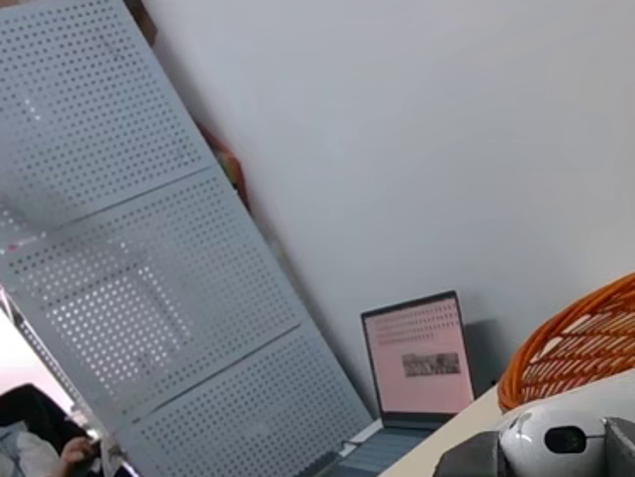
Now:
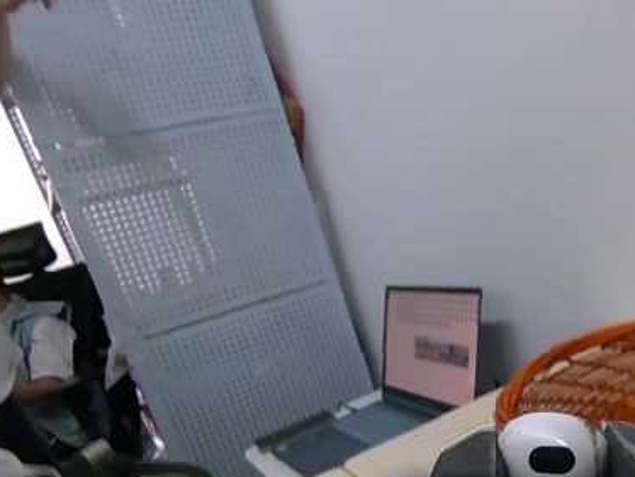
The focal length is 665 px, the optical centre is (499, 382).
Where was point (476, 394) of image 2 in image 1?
[475, 396]
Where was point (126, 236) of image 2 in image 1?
[91, 325]
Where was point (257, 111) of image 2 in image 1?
[193, 171]
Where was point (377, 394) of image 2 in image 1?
[377, 423]
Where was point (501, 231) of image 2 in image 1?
[462, 229]
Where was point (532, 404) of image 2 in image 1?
[534, 387]
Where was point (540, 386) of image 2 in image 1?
[538, 367]
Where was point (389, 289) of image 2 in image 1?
[364, 316]
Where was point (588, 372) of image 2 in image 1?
[583, 342]
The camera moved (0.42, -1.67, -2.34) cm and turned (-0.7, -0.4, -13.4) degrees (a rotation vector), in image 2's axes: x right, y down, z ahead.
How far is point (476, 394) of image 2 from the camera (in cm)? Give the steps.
Same point in image 1: (475, 396)
Lens distortion: small
Corrected for the turn = (475, 396) rotated by (0.7, 0.4, 13.4) degrees = (478, 383)
Disparity in y = 383 - 394 = -11 px
Pixels from centre = 383 - 382 = 1 px
Depth = (focal length · move down - pixels from centre · move ahead) / disparity = (665 · (-1.67) - 1 · (-2.34)) / (-11) = (-1110.55 - (-2.34)) / (-11) = -1108.21 / (-11) = 100.7 cm
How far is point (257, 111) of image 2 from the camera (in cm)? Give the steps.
Same point in image 1: (193, 171)
Lens distortion: small
Corrected for the turn = (193, 171) rotated by (0.7, 0.4, 13.4) degrees = (255, 98)
Disparity in y = 98 - 111 = -13 px
Pixels from centre = 98 - 382 = -284 px
Depth = (focal length · move down - pixels from centre · move ahead) / disparity = (665 · (-1.67) - (-284) · (-2.34)) / (-13) = (-1110.55 - 664.56) / (-13) = -1775.11 / (-13) = 136.5 cm
